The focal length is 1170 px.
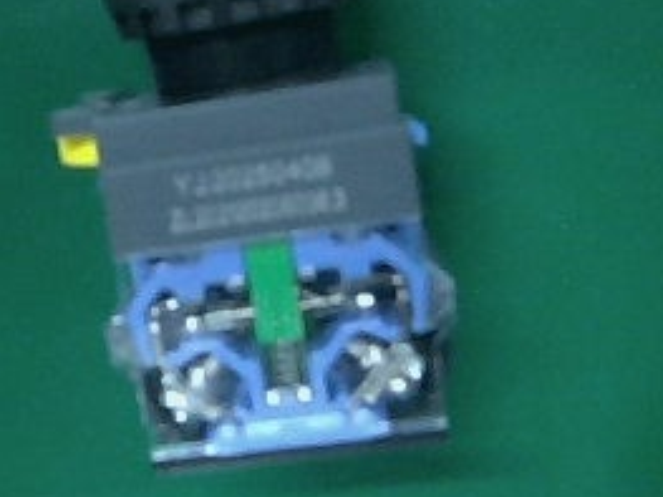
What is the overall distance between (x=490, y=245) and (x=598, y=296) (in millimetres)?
14

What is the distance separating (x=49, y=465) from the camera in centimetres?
15.3

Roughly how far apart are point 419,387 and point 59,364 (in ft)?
0.16

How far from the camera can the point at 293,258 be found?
0.13 m

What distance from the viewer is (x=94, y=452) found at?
0.15m

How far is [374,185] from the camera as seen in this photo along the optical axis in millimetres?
123

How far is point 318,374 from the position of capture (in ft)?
0.42

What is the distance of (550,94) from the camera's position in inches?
5.65

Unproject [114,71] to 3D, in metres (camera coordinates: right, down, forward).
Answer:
(-0.027, -0.022, 0.143)

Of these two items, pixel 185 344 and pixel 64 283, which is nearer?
pixel 185 344

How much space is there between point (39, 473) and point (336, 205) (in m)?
0.06

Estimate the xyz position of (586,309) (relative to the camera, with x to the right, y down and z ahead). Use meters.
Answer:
(0.030, 0.007, 0.148)

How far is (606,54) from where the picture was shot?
0.14m

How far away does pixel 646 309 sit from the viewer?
14.8cm

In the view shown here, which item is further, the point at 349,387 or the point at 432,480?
the point at 432,480

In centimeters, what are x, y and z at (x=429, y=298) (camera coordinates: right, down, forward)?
(1.0, 0.5, 12.9)

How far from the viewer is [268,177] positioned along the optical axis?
12.3 centimetres

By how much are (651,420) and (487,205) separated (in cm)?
3.3

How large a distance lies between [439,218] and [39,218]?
0.164 ft

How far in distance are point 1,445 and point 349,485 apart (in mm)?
46
